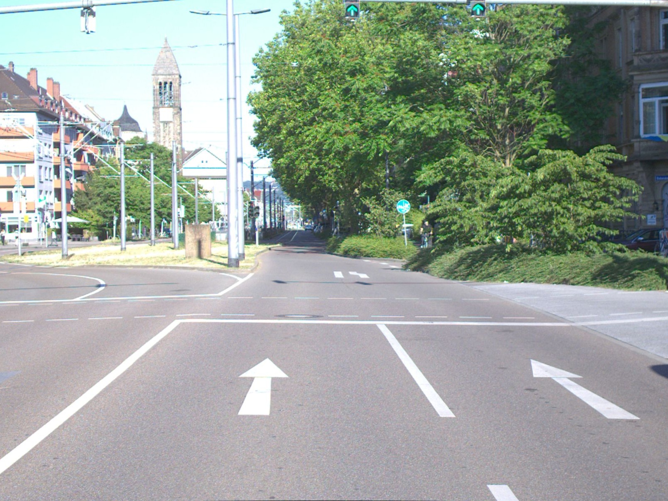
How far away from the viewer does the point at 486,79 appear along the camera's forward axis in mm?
69860

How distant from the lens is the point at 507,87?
2606 inches

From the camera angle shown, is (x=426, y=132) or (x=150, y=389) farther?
(x=426, y=132)

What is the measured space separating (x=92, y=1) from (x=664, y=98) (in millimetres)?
42583

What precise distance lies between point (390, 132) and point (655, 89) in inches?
497

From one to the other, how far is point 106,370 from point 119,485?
651cm

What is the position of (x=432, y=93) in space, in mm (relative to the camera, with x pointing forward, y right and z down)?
(70446, 4847, -7671)

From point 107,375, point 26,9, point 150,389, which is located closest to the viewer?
point 150,389

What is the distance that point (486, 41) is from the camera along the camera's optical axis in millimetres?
64966

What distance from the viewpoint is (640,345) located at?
59.2 feet

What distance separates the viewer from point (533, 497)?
26.7 ft

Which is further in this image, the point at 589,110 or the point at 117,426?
the point at 589,110

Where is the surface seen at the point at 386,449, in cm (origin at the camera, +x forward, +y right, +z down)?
(985, 36, 136)

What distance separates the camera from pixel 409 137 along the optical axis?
230ft

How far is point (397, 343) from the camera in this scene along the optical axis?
17931 mm

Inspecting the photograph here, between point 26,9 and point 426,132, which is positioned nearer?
point 26,9

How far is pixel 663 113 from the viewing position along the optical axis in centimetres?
6476

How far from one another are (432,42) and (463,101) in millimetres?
4556

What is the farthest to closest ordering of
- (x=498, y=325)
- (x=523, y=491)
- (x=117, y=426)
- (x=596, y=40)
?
(x=596, y=40) > (x=498, y=325) > (x=117, y=426) > (x=523, y=491)

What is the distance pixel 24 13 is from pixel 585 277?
578 inches

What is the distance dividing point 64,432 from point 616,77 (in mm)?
57040

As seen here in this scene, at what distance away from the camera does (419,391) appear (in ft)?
43.1

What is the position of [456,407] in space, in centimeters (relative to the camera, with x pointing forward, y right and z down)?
(1203, 102, 131)
